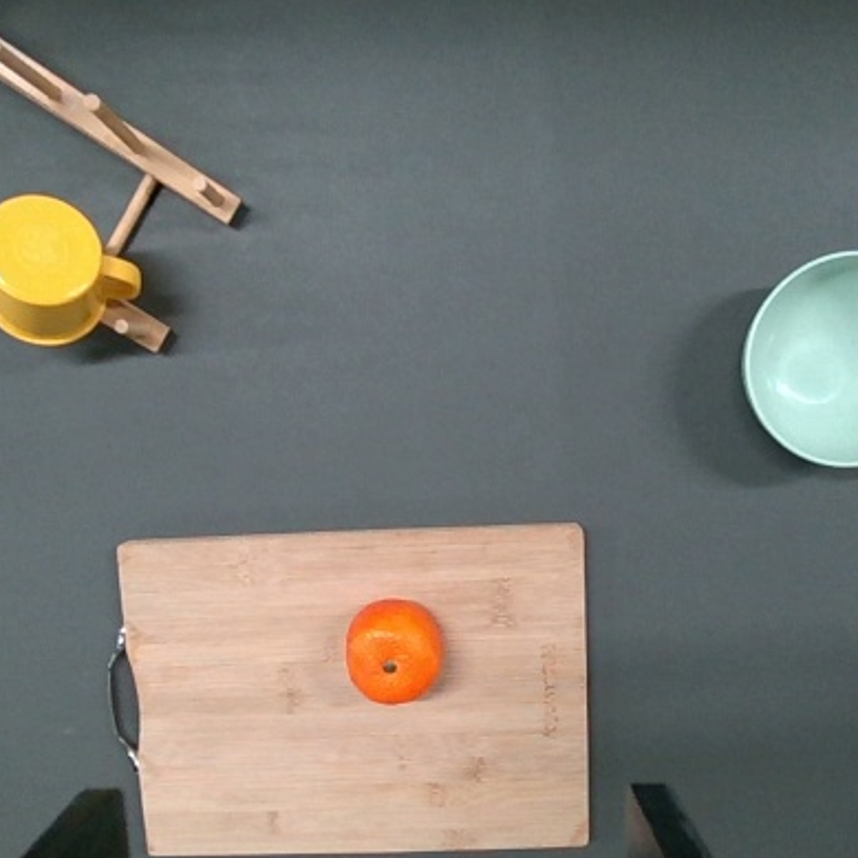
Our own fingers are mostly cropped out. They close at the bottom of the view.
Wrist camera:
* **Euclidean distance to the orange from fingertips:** 39.0cm.
